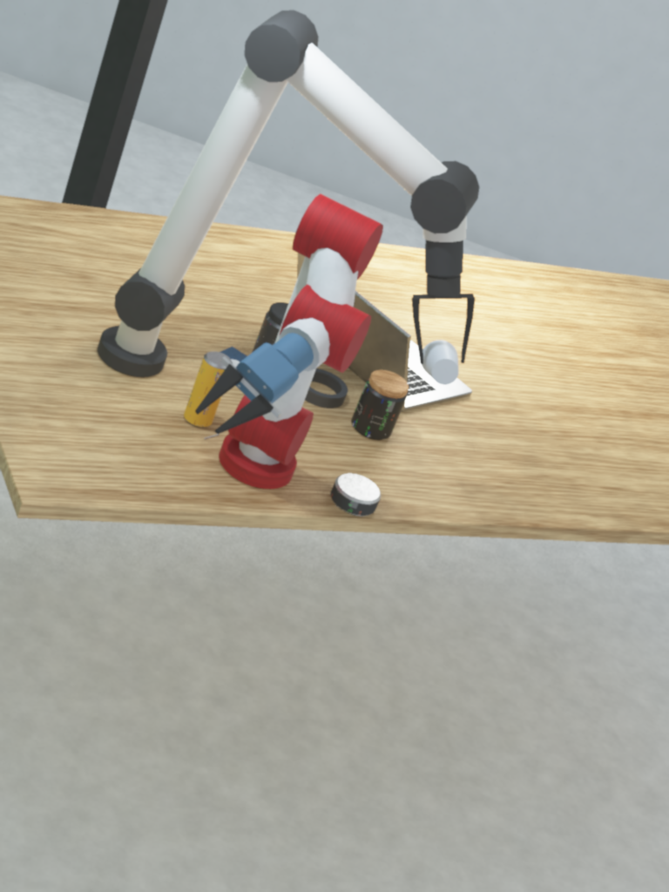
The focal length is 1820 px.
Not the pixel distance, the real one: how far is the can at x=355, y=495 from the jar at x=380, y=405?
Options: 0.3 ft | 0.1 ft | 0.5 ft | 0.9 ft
0.9 ft
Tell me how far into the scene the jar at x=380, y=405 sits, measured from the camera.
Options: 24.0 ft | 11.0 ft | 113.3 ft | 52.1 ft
11.0 ft
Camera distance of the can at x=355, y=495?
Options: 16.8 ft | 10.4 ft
10.4 ft
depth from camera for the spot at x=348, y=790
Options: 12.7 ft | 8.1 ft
12.7 ft
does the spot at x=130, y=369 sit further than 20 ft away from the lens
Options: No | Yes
No
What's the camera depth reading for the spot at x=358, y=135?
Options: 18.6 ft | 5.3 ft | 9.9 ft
9.9 ft
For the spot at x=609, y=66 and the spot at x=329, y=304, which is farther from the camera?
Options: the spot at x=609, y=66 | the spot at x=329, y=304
the spot at x=609, y=66
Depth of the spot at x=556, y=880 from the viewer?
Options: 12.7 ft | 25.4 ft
12.7 ft
